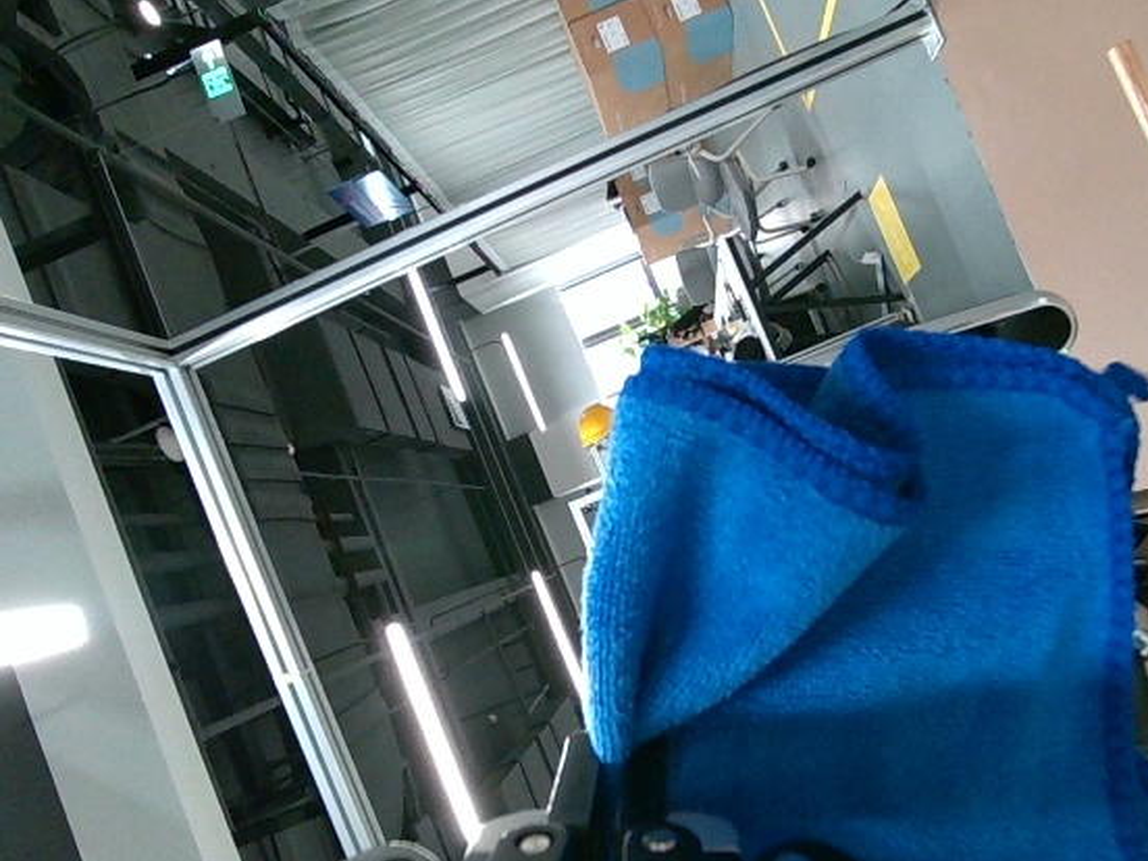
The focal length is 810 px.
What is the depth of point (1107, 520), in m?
0.15
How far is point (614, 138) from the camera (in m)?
1.04
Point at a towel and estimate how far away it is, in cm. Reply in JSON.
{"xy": [862, 589], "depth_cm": 15.3}
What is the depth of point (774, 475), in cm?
13.9
